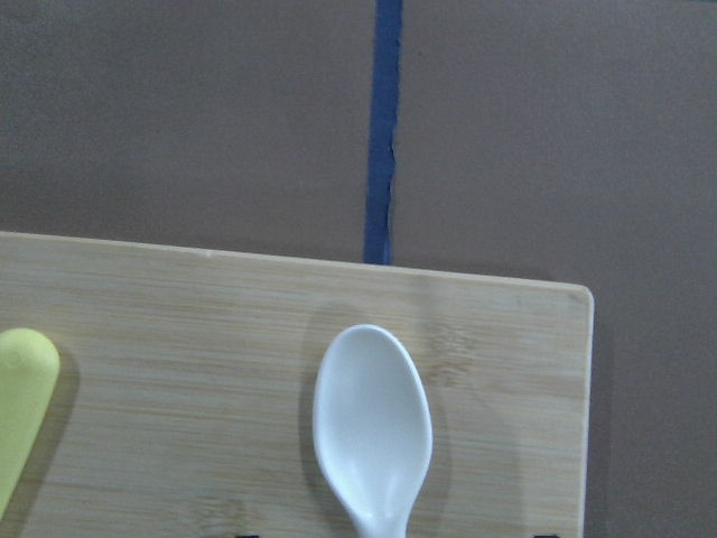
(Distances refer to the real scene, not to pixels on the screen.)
* **range the point at column 618, row 53 to the point at column 583, row 182:** 1.9 inches
* **camera-nearest of the point at column 173, row 382 and the point at column 312, row 37:** the point at column 173, row 382
* **the point at column 583, row 182 camera distance:** 7.1 inches
